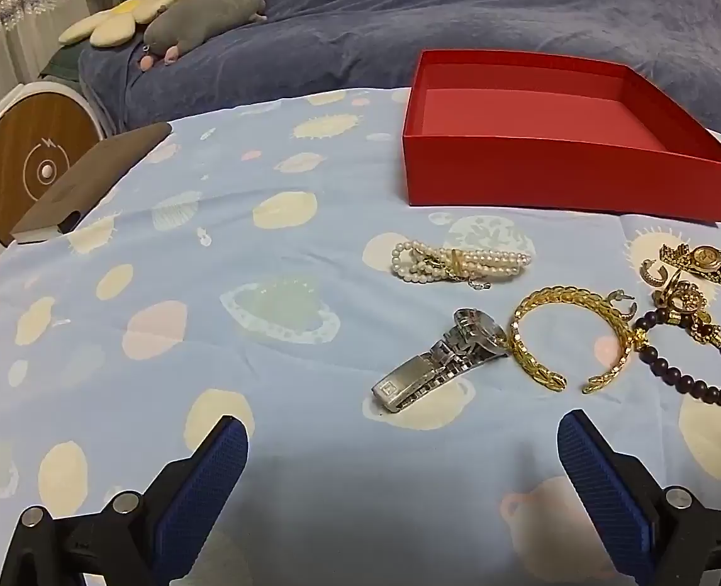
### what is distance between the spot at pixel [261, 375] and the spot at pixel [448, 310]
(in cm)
9.2

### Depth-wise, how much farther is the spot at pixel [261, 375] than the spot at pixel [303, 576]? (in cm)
6.1

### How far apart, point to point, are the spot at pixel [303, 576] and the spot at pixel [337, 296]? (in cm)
13.1

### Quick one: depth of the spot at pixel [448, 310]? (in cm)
18.1

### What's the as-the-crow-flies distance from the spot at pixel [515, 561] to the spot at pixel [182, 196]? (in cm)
33.1

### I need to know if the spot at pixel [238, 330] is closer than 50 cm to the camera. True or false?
True

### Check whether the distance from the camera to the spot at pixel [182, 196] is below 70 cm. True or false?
True

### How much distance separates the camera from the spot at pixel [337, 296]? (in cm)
19.7

